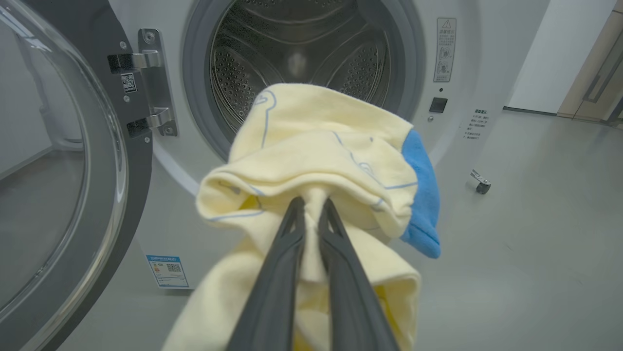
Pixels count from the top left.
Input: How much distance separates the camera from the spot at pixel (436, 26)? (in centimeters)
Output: roughly 30.5 centimeters
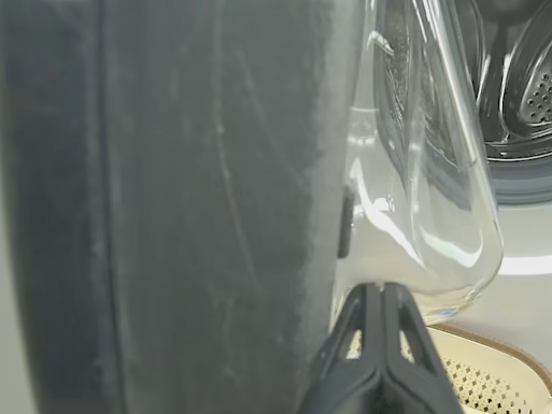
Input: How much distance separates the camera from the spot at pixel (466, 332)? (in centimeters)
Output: roughly 59.0 centimeters
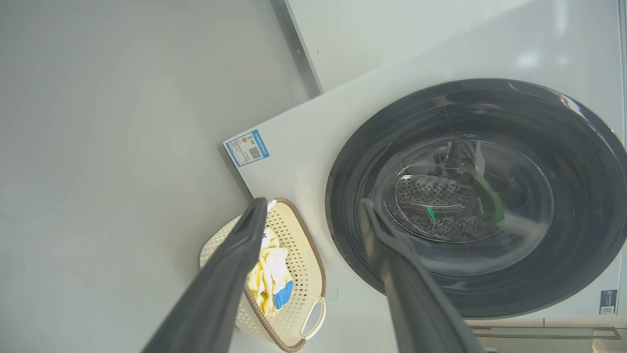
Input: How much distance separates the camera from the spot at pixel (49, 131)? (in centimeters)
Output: roughly 34.1 centimeters
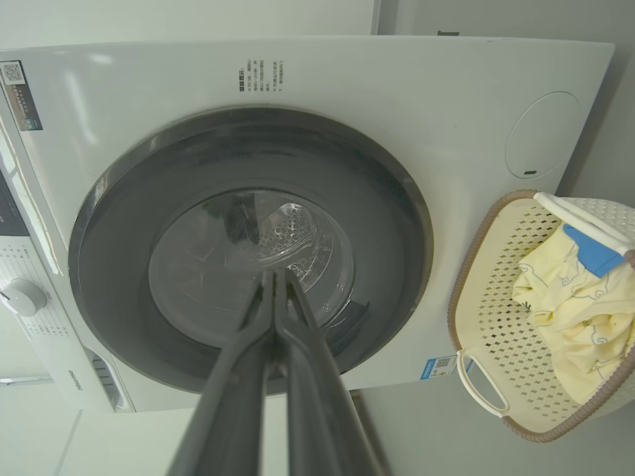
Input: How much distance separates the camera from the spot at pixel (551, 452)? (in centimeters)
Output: roughly 56.7 centimeters
